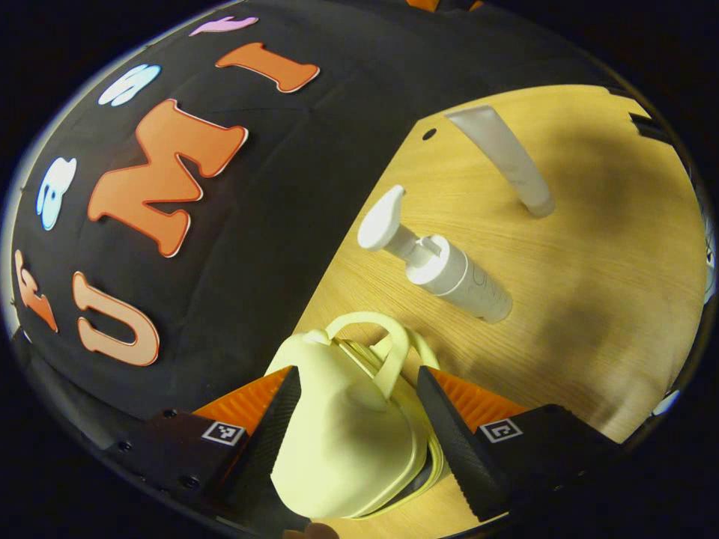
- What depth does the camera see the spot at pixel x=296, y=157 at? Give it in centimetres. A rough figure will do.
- About 55 cm
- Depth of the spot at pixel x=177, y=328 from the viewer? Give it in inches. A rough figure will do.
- About 20 in
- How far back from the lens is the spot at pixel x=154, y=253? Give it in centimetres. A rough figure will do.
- About 42 cm
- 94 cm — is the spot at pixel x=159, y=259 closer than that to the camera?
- Yes
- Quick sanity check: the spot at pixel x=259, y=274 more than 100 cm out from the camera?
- No
